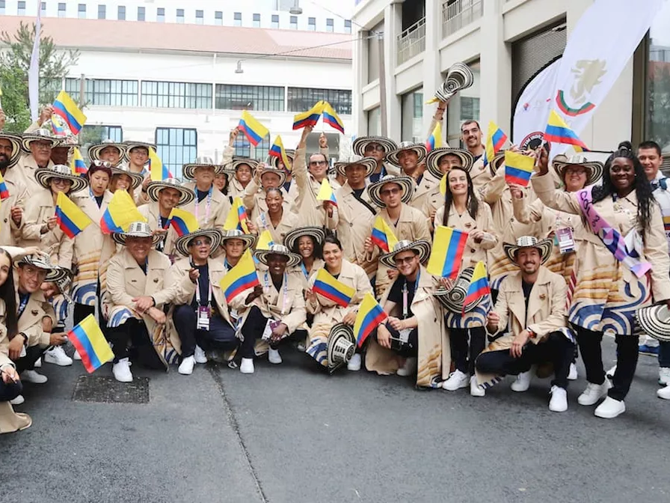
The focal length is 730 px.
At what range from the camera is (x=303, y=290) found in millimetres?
7091

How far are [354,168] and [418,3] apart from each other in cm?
1665

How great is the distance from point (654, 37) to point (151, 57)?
42.1 m

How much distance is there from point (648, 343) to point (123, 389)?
532 centimetres

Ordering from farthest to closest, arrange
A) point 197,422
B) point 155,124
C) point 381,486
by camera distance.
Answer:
point 155,124 > point 197,422 > point 381,486

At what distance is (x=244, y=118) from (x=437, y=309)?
13.7ft

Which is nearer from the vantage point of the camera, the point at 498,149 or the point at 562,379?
the point at 562,379

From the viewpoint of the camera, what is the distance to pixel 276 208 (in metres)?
8.02

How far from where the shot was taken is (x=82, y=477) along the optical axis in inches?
159

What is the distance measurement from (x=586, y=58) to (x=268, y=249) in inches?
154

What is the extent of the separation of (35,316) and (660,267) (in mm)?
4581

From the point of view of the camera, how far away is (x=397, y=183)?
7.11 m

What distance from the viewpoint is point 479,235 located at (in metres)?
6.28

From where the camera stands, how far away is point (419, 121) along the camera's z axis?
2273 centimetres

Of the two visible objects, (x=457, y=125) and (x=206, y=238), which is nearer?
(x=206, y=238)

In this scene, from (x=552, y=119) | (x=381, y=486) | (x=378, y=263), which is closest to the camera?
(x=381, y=486)

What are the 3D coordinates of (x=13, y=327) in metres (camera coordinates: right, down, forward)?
(-2.17, 0.51, 4.86)

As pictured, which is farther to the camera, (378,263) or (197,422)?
(378,263)

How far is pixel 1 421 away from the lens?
15.4 ft

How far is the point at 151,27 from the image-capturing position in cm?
5406

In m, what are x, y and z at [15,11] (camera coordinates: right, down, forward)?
(-30.25, -22.68, 68.13)

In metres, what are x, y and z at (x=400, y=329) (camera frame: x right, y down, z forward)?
(0.57, 0.68, 6.37)

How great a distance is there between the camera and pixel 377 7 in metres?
25.1
